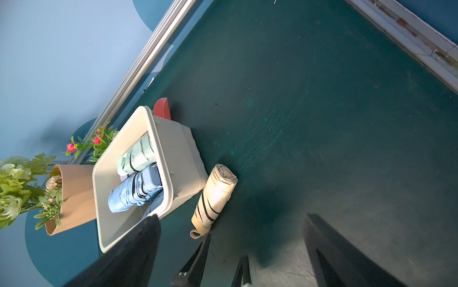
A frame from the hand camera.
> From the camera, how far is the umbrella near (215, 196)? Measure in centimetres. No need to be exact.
35
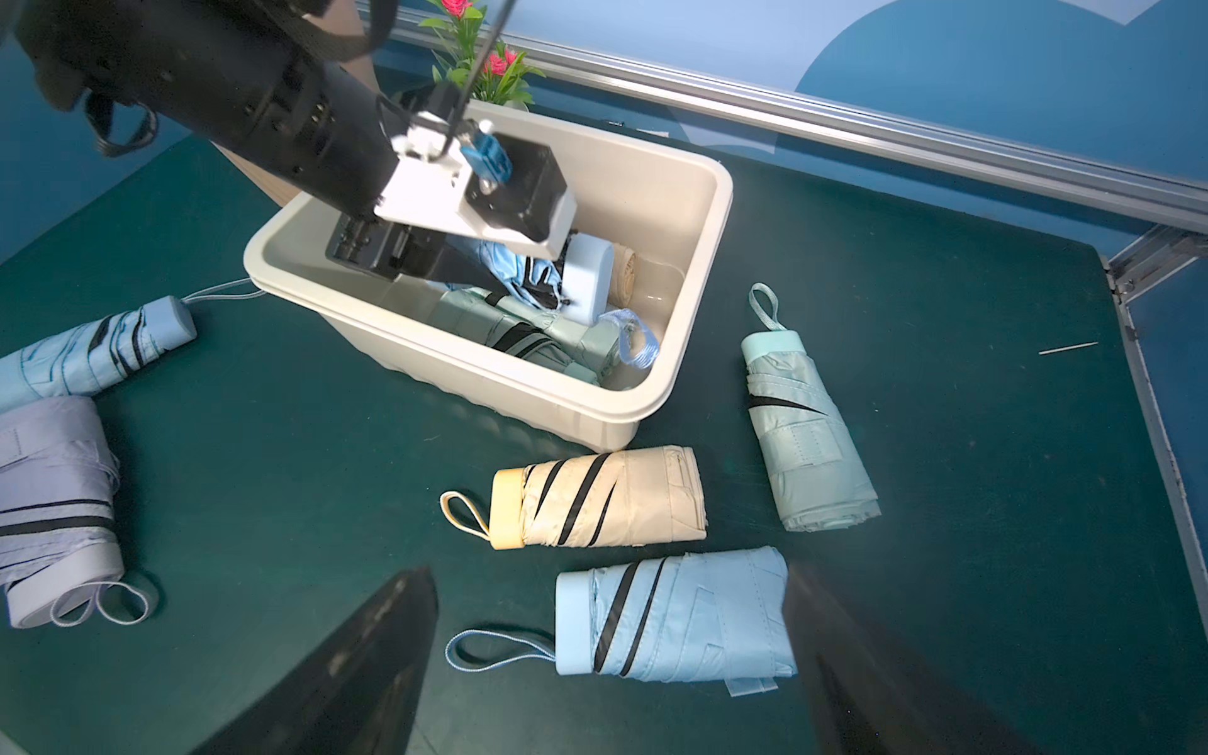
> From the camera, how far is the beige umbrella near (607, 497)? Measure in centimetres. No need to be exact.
31
